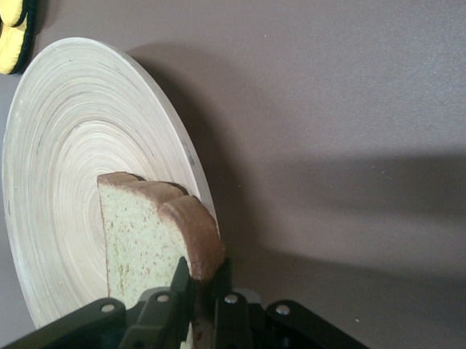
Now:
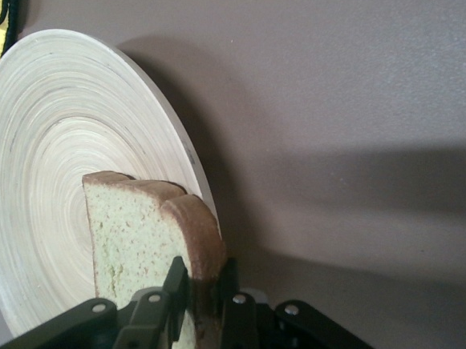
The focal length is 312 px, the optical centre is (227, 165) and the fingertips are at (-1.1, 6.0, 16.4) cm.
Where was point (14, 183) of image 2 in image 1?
[40, 184]
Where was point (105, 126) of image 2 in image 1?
[118, 129]
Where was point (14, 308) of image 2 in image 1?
[37, 302]
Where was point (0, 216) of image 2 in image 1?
[27, 215]
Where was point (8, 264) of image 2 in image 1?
[34, 261]
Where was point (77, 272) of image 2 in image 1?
[94, 270]
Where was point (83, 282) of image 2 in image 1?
[99, 280]
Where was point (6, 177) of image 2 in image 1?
[33, 178]
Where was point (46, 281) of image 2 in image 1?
[67, 278]
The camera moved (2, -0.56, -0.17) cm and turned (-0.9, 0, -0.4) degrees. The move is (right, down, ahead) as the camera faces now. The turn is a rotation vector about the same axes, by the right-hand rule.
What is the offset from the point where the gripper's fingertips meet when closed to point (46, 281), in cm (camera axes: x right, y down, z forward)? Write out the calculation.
Match in image 1: (67, 278)
Lens distortion: small
With the camera's turn undone = (67, 278) rotated by (0.9, 0, 0.4) degrees = (67, 271)
Disparity in x = 67 - 46 = 21 px
Pixels from centre = 67 - 227 = -160 px
Depth = (focal length × move right - pixels from centre × move ahead) / disparity = (312 × 2 - (-160) × (-0.17)) / 21 = (624 - 27.2) / 21 = 596.8 / 21 = 28.4 cm
Right of the camera ≈ -16.7 cm
Down from the camera ≈ 10.7 cm
Offset = (right, down, depth) - fingertips = (-16.7, 10.7, 28.4) - (-1.1, 6.0, 16.4) = (-15.6, 4.7, 12.0) cm
If I closed now, would that point be between the fingertips? no
